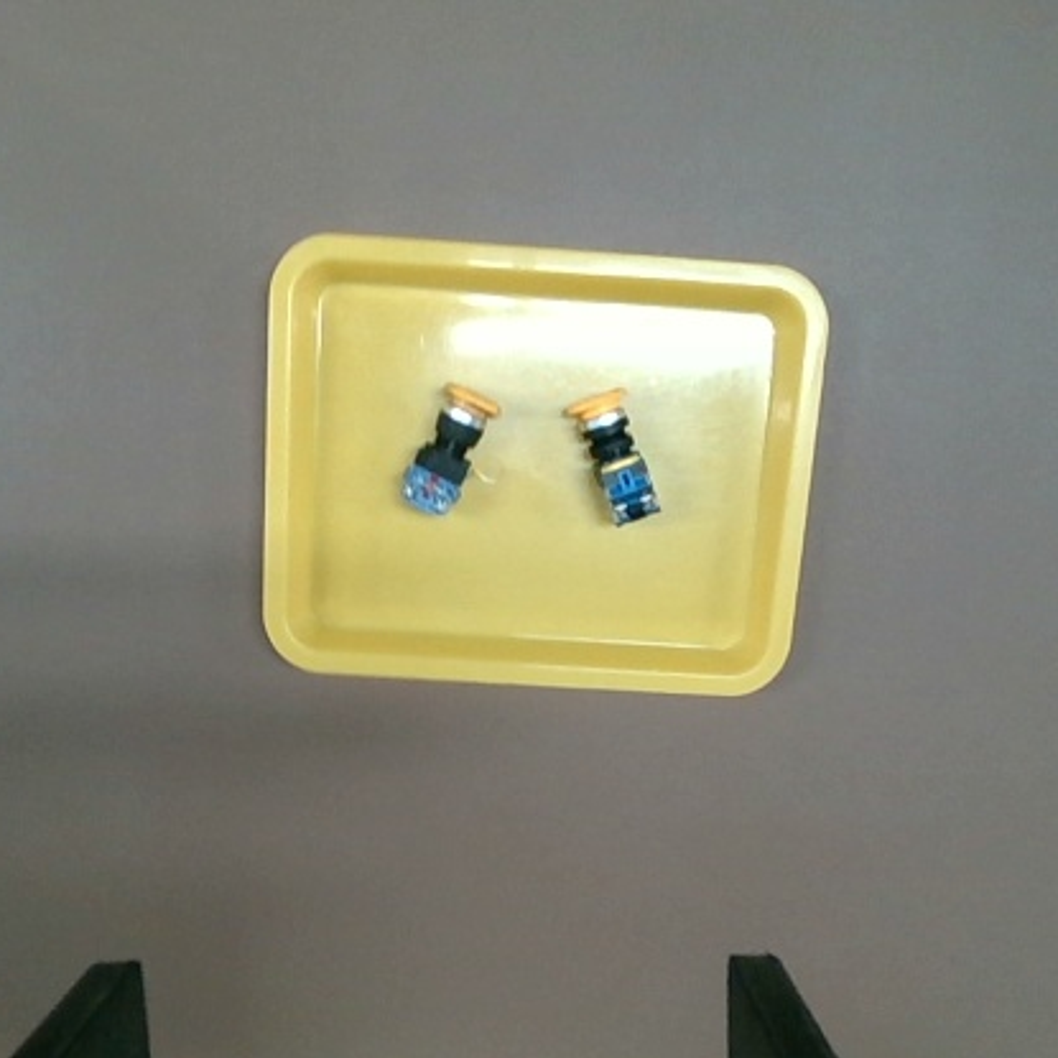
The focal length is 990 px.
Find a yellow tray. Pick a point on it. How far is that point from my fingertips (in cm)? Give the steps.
Where the fingertips would meet: pixel (438, 975), depth ≈ 16.4 cm
Yellow tray: pixel (551, 597), depth ≈ 64.6 cm
Ahead = object depth − fingertip depth = 64.6 − 16.4 = 48.2 cm
Right of the fingertips ≈ 4.3 cm
Down from the fingertips ≈ -7.2 cm
Distance = √(ahead² + right² + down²) = √(48.2² + 4.3² + (-7.2)²) = 48.9 cm
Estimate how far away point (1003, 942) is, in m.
0.69
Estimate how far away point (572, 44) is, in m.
0.58
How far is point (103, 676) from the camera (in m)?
0.65
